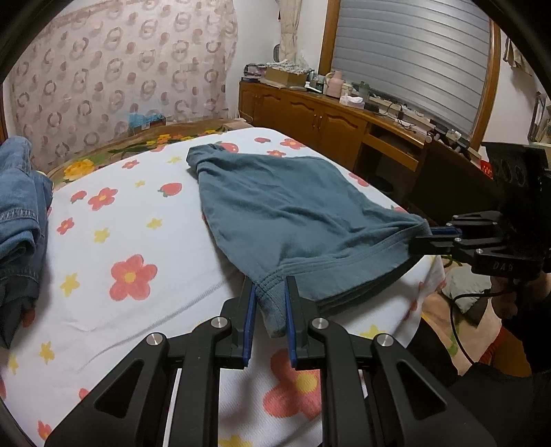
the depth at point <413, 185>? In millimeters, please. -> 738 mm
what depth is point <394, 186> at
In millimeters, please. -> 1324 mm
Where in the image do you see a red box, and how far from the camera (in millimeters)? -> No red box in view
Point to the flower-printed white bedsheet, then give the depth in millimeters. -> <138, 241>, 197 mm
